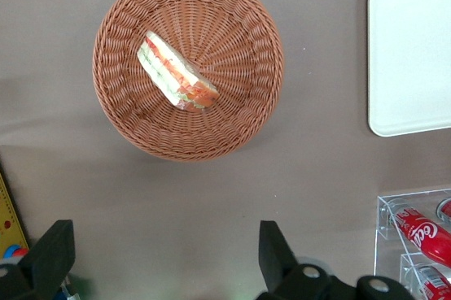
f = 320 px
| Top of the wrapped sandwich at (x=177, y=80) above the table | 132 mm |
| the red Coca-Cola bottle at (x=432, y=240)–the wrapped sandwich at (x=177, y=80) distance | 480 mm |
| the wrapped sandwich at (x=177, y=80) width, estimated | 56 mm |
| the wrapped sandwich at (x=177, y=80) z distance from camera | 424 mm |
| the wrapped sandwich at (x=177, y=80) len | 142 mm |
